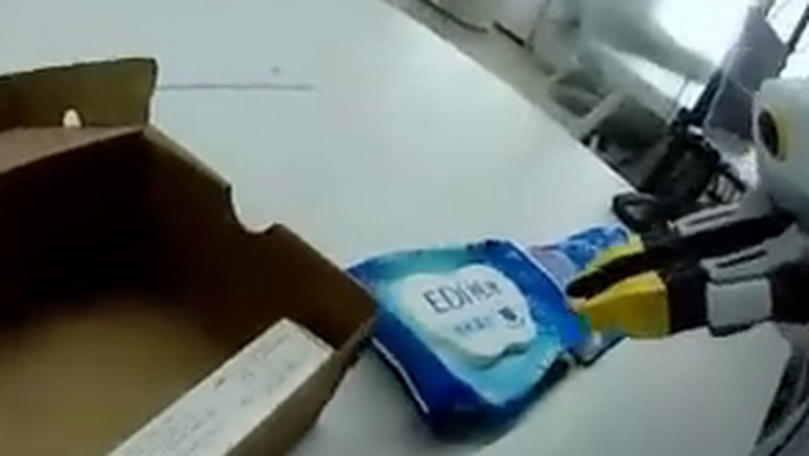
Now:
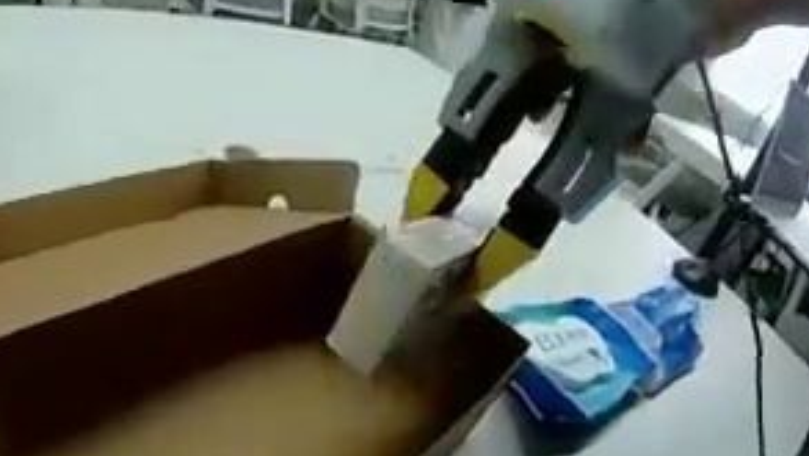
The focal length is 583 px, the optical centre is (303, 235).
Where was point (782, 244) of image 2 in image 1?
[733, 178]
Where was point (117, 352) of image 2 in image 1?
out of view
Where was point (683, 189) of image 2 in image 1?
[624, 120]
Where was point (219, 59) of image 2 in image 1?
out of view
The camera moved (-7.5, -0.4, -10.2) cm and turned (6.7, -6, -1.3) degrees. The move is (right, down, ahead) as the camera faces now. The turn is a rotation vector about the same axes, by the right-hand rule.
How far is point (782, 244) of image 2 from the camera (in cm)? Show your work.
Match in image 1: (733, 178)
Lens distortion: too large to triangulate
Depth ≈ 75.5 cm
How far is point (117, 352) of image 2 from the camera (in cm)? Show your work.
Match in image 1: out of view, so can't triangulate
Depth ≈ 29.6 cm
